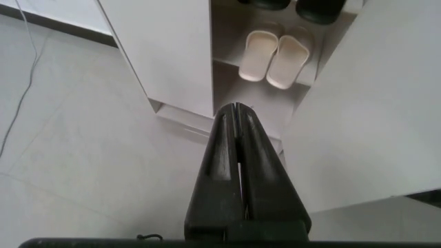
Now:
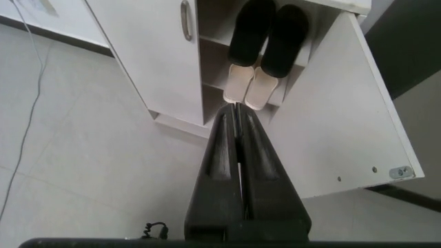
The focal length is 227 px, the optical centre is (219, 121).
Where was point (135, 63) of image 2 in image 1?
[129, 23]
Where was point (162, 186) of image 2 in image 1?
[163, 190]
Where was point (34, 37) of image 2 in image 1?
[30, 26]
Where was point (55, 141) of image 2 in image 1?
[42, 136]
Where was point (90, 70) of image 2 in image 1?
[88, 60]
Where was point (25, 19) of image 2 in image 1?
[21, 6]
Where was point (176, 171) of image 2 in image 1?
[179, 173]
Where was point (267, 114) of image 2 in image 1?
[290, 101]
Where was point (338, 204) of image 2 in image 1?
[381, 218]
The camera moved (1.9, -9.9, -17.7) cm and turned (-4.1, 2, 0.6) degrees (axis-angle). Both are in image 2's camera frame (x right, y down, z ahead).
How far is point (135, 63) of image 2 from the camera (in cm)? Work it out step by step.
Match in image 1: (129, 23)
Lens distortion: small
With the camera's turn undone = (129, 23) rotated by (4.1, -2, -0.6) degrees = (115, 2)
Parallax in y = 2 - 63 = -61 px
Pixels from centre = 2 - 121 = -119 px
Depth = (focal length · move down - pixels from centre · move ahead) / parallax = (227 · (-9.9) - (-119) · (-17.7)) / (-61) = (-2247.3 - 2106.3) / (-61) = -4353.6 / (-61) = 71.4 cm
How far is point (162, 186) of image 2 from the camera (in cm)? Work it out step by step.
Match in image 1: (163, 190)
Lens distortion: small
With the camera's turn undone = (163, 190) rotated by (4.1, -2, -0.6) degrees = (156, 174)
Parallax in y = 174 - 186 = -12 px
Pixels from centre = 174 - 121 = 53 px
Depth = (focal length · move down - pixels from centre · move ahead) / parallax = (227 · (-9.9) - 53 · (-17.7)) / (-12) = (-2247.3 - (-938.1)) / (-12) = -1309.2 / (-12) = 109.1 cm
